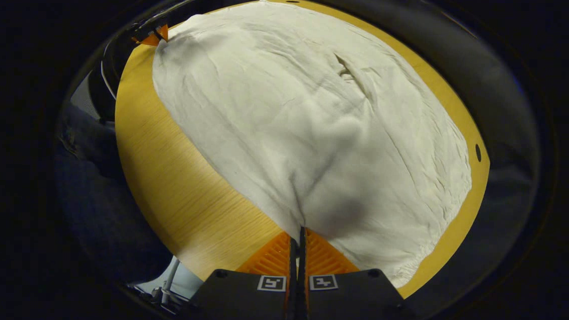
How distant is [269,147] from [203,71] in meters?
0.17

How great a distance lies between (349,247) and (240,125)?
20.7 centimetres

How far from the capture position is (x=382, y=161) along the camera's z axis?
175 millimetres

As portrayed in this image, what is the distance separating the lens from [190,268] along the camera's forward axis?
148mm

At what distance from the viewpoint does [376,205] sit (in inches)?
6.49

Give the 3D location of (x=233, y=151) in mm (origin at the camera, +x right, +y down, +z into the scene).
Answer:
(-55, -11, 166)

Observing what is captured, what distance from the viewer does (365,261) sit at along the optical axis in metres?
0.15

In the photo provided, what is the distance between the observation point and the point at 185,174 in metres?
0.17

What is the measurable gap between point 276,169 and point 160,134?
0.17m

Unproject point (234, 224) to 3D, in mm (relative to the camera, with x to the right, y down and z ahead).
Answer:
(-57, 81, 162)

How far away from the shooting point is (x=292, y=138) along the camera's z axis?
0.17 m

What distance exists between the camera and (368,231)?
0.525 ft

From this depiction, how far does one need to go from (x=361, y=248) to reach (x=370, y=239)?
1.8 centimetres

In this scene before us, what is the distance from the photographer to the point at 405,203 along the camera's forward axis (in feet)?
0.55

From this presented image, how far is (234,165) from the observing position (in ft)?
0.54

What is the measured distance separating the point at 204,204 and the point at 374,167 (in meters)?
0.20

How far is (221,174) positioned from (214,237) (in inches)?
3.40

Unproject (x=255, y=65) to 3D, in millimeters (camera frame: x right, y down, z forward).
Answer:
(-41, -145, 183)
